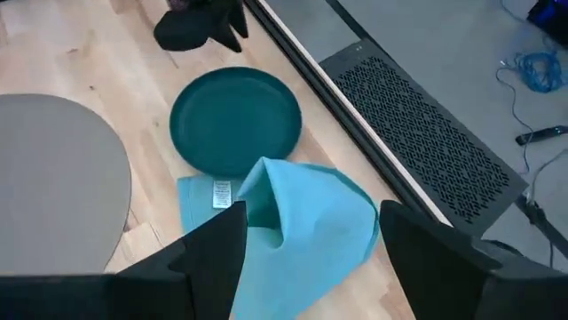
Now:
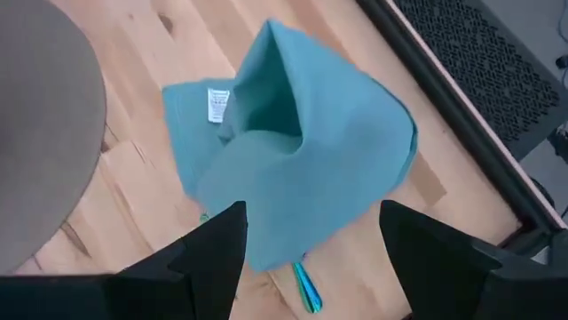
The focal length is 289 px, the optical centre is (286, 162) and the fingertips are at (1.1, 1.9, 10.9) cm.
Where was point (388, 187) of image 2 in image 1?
[356, 262]
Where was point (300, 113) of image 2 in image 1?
[282, 220]
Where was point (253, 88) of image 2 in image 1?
[250, 197]
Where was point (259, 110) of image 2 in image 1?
[254, 212]
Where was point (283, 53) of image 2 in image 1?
[271, 180]
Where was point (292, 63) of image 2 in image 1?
[277, 187]
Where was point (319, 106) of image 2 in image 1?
[295, 213]
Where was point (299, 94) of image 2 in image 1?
[282, 208]
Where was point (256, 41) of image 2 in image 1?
[253, 169]
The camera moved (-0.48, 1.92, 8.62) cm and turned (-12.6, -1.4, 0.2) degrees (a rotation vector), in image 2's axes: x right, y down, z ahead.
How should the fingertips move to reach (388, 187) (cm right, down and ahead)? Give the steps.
In image 1: (356, 262)
Lens distortion: small
Corrected for the turn = (356, 262) rotated by (12.6, 1.4, -0.2) degrees = (360, 195)
Shift in x = 360 − 388 = -28 px
Pixels from centre = 360 − 286 = 74 px
Depth = (focal length × move right − pixels from centre × move ahead) / shift = (289 × (-0.48) − 74 × 8.62) / (-28) = (-138.72 − 637.88) / (-28) = -776.6 / (-28) = 27.7 cm
Right of the camera = (x − centre x) × depth / focal length = (388 − 286) × 27.7 / 289 = 9.8 cm
Down from the camera = (y − centre y) × depth / focal length = (187 − 162) × 27.7 / 289 = 2.4 cm
Offset = (right, down, depth) − fingertips = (9.8, 2.4, 27.7) − (1.1, 1.9, 10.9) = (8.7, 0.5, 16.8) cm
If I closed now, would that point be between the fingertips? no
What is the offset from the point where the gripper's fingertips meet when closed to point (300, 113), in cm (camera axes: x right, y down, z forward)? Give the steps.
In image 1: (282, 220)
Lens distortion: small
Corrected for the turn = (282, 220) rotated by (12.6, 1.4, -0.2) degrees = (289, 156)
Shift in y = 156 − 113 = 43 px
Pixels from centre = 156 − 162 = -6 px
Depth = (focal length × move down − pixels from centre × move ahead) / shift = (289 × 1.92 − (-6) × 8.62) / 43 = (554.88 − (-51.72)) / 43 = 606.6 / 43 = 14.1 cm
Right of the camera = (x − centre x) × depth / focal length = (300 − 286) × 14.1 / 289 = 0.7 cm
Down from the camera = (y − centre y) × depth / focal length = (113 − 162) × 14.1 / 289 = -2.4 cm
Offset = (right, down, depth) − fingertips = (0.7, -2.4, 14.1) − (1.1, 1.9, 10.9) = (-0.4, -4.3, 3.2) cm
If I closed now, would that point be between the fingertips? no
